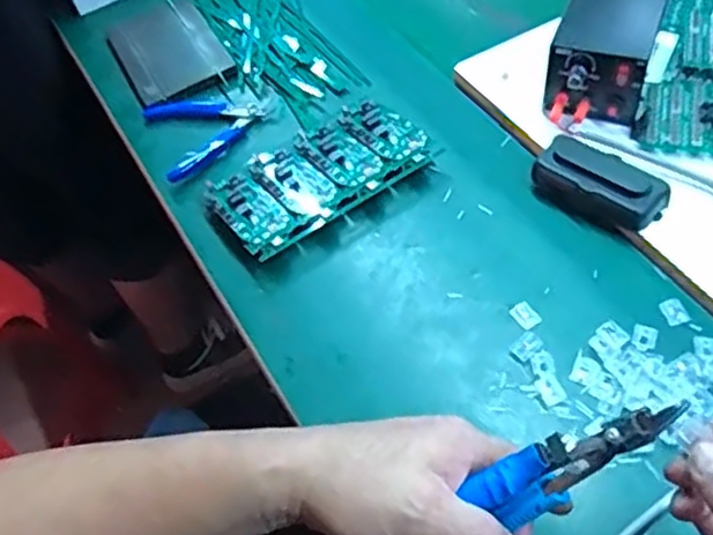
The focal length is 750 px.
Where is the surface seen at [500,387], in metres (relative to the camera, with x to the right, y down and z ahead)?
(0.104, 0.086, 0.536)

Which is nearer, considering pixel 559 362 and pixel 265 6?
pixel 559 362

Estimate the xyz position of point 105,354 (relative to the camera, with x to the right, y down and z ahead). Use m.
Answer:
(-0.478, 0.167, 1.442)

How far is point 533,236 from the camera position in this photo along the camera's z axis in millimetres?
616

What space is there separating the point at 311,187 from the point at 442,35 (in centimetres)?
26.7

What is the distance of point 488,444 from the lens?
0.406 meters

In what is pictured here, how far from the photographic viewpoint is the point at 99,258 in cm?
137.4

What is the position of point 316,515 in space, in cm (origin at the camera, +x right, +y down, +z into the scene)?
(-2.0, 12.6, 37.8)

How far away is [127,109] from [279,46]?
0.554 feet

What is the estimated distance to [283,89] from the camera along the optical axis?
76.6 cm

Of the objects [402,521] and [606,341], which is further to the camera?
[606,341]

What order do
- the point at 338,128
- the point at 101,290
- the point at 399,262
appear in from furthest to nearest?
the point at 101,290 → the point at 338,128 → the point at 399,262

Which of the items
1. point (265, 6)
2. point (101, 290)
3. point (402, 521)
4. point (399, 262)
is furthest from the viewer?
point (101, 290)

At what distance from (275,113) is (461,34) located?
8.91 inches

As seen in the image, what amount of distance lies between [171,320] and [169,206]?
626 millimetres

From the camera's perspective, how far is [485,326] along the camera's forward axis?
22.48 inches

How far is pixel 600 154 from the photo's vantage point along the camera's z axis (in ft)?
2.058

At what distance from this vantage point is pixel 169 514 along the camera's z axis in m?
0.386

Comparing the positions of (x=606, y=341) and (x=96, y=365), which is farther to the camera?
(x=96, y=365)

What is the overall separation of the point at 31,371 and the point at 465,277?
1.085 meters

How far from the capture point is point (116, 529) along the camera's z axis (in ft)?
1.260

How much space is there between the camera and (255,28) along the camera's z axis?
32.35 inches

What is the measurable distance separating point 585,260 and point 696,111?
0.586 ft
